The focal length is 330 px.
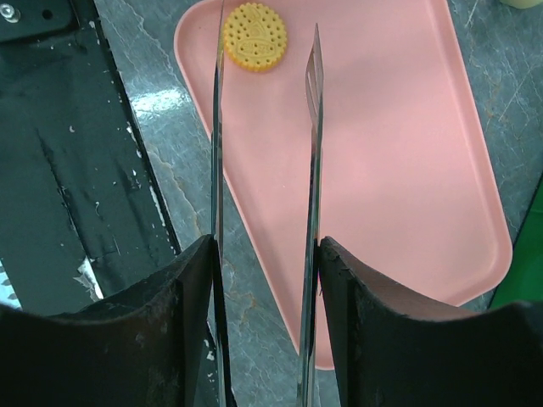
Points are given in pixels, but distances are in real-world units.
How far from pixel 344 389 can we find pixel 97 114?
233mm

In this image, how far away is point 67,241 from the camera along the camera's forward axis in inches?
9.36

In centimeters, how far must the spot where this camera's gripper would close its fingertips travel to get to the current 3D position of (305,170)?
13.2

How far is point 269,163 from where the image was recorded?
263mm

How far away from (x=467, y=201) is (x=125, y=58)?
12.20 inches

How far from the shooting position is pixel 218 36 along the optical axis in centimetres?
23.8

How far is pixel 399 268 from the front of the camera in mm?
295

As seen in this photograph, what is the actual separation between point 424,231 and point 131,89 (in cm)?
26.8

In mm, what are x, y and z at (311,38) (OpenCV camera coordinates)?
(33, -131, 260)

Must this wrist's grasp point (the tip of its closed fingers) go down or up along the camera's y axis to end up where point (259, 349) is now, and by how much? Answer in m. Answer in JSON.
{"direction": "down", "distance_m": 0.105}

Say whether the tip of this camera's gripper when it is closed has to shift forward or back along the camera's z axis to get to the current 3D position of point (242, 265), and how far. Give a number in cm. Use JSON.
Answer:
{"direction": "forward", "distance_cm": 12.0}

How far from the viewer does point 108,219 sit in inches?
9.61

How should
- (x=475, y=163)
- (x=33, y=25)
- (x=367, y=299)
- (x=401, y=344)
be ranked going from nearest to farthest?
1. (x=401, y=344)
2. (x=367, y=299)
3. (x=33, y=25)
4. (x=475, y=163)

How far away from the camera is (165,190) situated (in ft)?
0.827

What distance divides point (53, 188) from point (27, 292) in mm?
77

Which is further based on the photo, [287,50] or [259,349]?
[259,349]

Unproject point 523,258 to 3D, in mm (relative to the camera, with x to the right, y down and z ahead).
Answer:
(234, 50, 305)

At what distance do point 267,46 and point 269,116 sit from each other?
0.050 m

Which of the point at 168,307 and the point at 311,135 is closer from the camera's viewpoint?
the point at 168,307

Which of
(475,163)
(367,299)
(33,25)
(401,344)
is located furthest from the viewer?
(475,163)

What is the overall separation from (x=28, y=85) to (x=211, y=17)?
0.135m

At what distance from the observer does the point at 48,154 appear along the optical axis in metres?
0.231

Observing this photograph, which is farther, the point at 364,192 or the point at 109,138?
the point at 364,192

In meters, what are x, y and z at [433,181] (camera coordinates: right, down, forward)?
(0.145, -0.021, 0.293)

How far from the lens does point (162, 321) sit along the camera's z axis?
7.8cm

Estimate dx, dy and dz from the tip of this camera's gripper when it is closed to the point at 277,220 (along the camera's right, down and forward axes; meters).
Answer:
(0.008, -0.005, 0.119)

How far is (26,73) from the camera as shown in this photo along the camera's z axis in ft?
0.734
